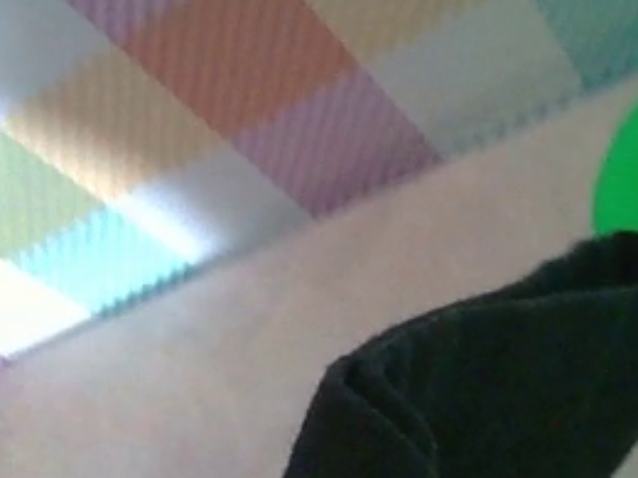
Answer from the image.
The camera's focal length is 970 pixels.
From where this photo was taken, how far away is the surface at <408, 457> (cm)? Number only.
7.9
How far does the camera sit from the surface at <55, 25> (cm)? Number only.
46.7
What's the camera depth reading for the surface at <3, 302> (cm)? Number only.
63.9
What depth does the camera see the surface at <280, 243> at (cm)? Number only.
58.7
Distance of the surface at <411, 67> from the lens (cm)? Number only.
50.9
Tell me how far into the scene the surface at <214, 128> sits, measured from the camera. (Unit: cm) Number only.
53.0
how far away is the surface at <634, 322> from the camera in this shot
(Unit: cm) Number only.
11.4
